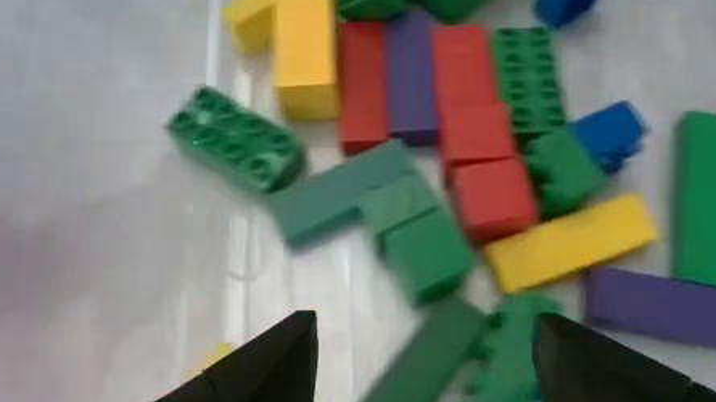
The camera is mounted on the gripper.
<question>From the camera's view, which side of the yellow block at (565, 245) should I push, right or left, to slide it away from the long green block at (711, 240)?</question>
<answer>right</answer>
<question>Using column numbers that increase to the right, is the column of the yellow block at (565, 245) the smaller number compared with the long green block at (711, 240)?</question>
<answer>yes</answer>
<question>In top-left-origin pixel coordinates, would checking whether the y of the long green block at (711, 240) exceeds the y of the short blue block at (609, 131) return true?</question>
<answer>yes</answer>
